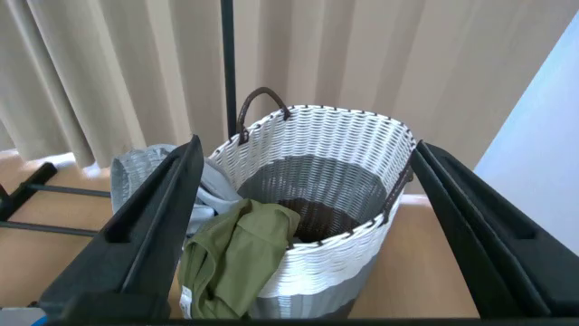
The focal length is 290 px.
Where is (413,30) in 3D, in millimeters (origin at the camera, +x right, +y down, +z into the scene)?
(328, -336, 749)

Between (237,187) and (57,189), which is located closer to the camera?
(237,187)

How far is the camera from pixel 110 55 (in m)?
0.832

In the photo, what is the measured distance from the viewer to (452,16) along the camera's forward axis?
2.376ft

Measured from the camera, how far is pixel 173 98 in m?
0.923

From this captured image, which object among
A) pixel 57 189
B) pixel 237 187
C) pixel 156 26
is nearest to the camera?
pixel 237 187

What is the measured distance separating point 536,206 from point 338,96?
0.609 metres

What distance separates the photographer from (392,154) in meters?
0.713

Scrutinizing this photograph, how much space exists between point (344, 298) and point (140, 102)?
826 millimetres

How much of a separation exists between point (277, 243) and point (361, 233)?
0.112 m

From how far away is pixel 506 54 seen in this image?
77.7 cm

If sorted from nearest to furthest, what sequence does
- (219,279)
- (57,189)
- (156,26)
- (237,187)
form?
(219,279), (237,187), (156,26), (57,189)

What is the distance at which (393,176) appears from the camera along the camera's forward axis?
0.688 meters

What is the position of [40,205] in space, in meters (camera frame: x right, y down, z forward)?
(-0.825, 0.146, 0.982)

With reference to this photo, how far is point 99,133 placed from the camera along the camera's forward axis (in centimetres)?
103.2

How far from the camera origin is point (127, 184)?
36.4 cm

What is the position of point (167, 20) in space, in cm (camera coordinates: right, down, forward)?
(-30.1, -36.0, 74.8)

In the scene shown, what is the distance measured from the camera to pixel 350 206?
33.09 inches

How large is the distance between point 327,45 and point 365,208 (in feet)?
1.470

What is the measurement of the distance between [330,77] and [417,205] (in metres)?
0.620

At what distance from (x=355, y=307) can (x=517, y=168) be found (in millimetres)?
614

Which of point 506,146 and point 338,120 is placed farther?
point 506,146

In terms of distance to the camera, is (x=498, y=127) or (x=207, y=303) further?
(x=498, y=127)
